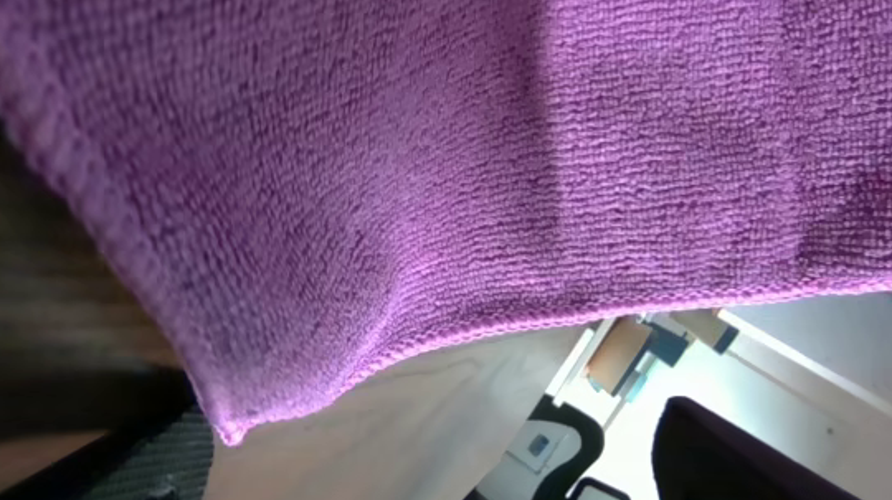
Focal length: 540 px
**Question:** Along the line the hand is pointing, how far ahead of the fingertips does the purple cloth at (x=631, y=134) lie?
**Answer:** 3.6 cm.

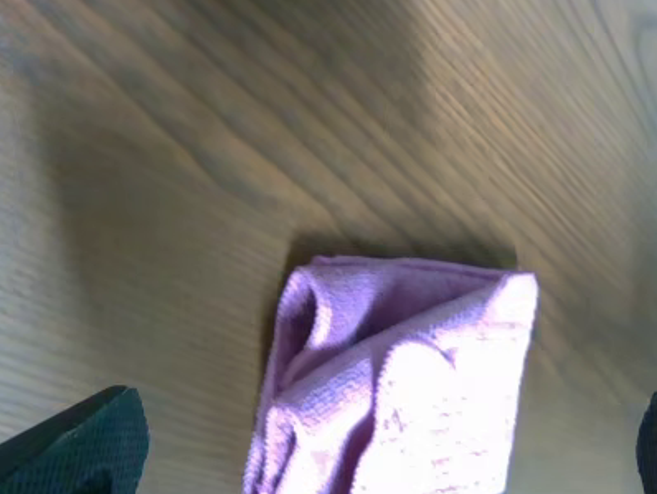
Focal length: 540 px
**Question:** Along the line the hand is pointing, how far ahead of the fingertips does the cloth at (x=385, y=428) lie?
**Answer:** 7.8 cm.

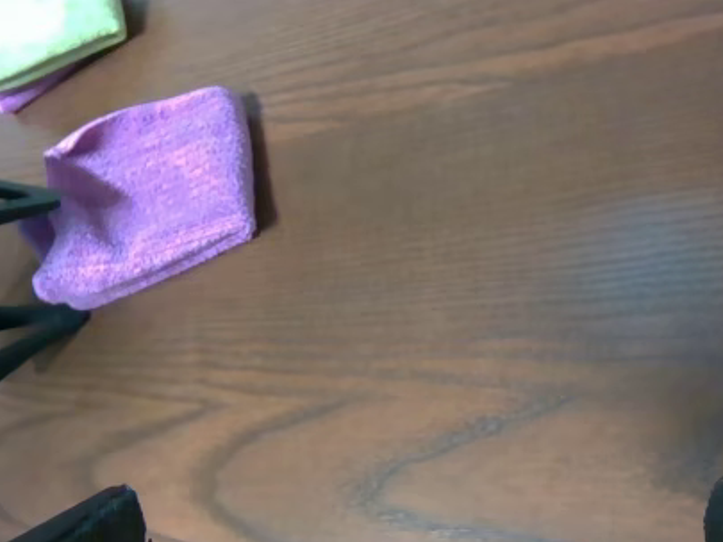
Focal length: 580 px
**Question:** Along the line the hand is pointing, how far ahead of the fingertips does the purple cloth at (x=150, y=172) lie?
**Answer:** 30.3 cm.

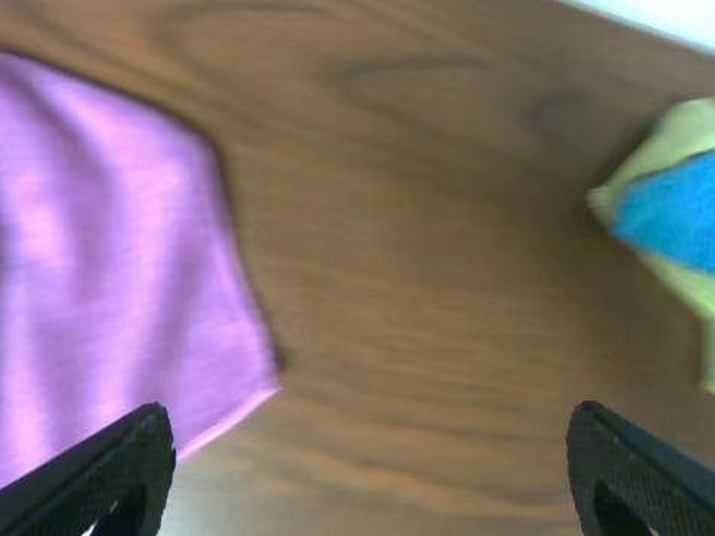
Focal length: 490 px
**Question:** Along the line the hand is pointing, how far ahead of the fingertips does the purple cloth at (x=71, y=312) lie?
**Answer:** 15.1 cm.

